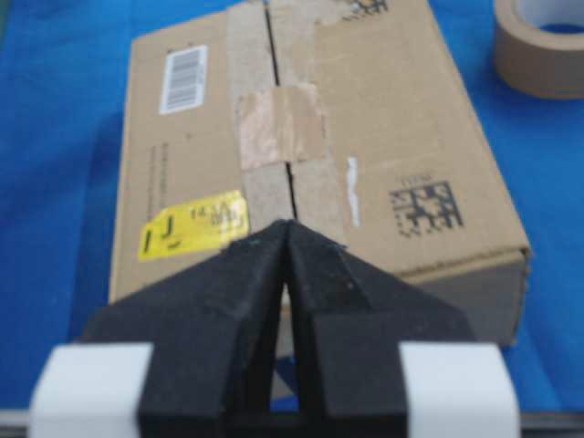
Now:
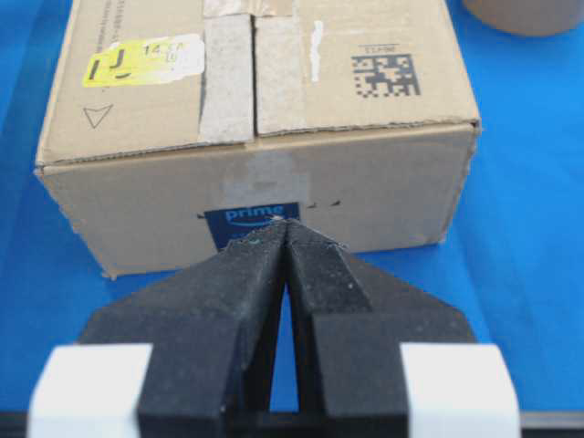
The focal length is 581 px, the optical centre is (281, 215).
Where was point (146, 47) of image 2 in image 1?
[192, 211]
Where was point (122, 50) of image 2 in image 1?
[171, 217]
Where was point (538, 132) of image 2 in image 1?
out of view
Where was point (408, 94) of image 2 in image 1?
[451, 226]
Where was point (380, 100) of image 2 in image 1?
[423, 238]
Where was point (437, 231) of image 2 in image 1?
[507, 337]
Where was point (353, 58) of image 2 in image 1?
[391, 194]
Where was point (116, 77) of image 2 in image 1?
[168, 246]
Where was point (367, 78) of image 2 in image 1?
[407, 215]
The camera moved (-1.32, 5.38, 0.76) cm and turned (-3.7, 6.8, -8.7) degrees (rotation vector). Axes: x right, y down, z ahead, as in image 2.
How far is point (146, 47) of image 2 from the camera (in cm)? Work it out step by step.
In image 1: (192, 211)
Lens distortion: small
Without the rotation = (192, 211) rotated by (3.7, -6.8, 8.7) degrees = (124, 154)
Disparity in y = 154 − 47 = 107 px
Pixels from centre = 154 − 215 = -61 px
Depth = (focal length × move down − pixels from centre × move ahead) ÷ disparity = (581 × 5.38 − (-61) × 0.76) ÷ 107 = (3125.78 − (-46.36)) ÷ 107 = 3172.14 ÷ 107 = 29.6 cm
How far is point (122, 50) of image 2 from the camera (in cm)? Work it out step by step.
In image 1: (171, 217)
Lens distortion: small
Without the rotation = (171, 217) rotated by (3.7, -6.8, 8.7) degrees = (101, 156)
Disparity in y = 156 − 50 = 106 px
Pixels from centre = 156 − 215 = -59 px
Depth = (focal length × move down − pixels from centre × move ahead) ÷ disparity = (581 × 5.38 − (-59) × 0.76) ÷ 106 = (3125.78 − (-44.84)) ÷ 106 = 3170.62 ÷ 106 = 29.9 cm
